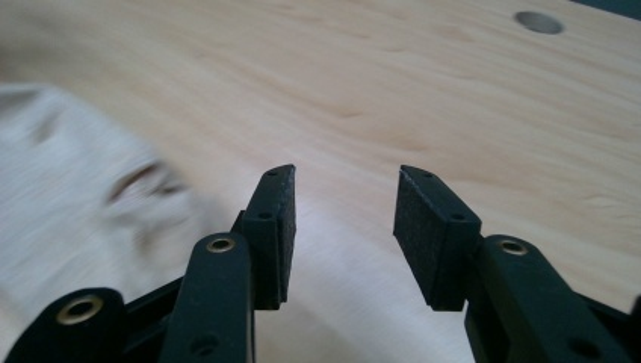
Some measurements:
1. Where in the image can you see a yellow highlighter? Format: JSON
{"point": null}
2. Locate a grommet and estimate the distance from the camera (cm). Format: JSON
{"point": [538, 21], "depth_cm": 34}
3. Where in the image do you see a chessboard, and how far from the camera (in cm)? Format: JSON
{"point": null, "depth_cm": null}
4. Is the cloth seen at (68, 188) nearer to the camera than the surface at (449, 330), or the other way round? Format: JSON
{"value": "surface at (449, 330)"}
